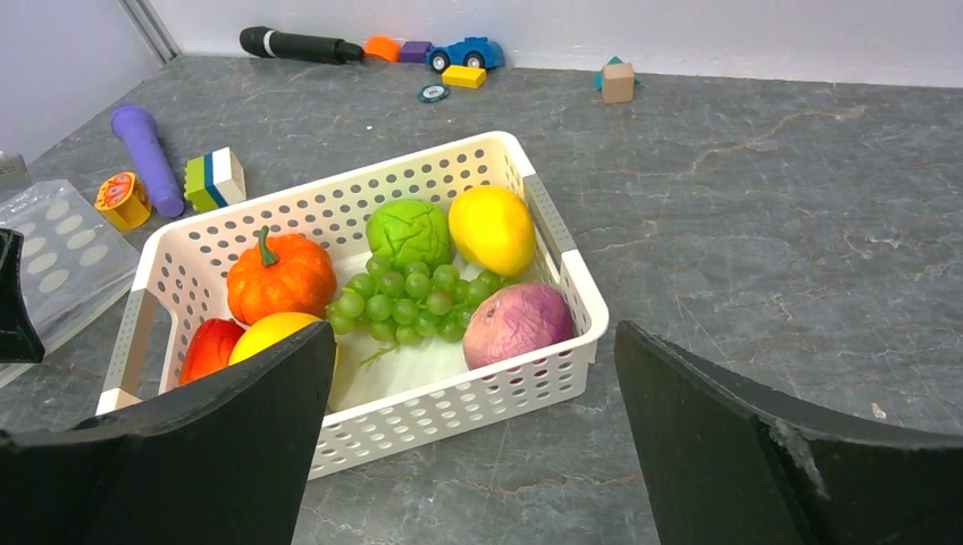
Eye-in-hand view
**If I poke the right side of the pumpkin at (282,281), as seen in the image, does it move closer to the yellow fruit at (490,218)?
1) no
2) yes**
1)

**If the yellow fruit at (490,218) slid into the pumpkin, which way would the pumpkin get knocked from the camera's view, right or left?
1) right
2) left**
2)

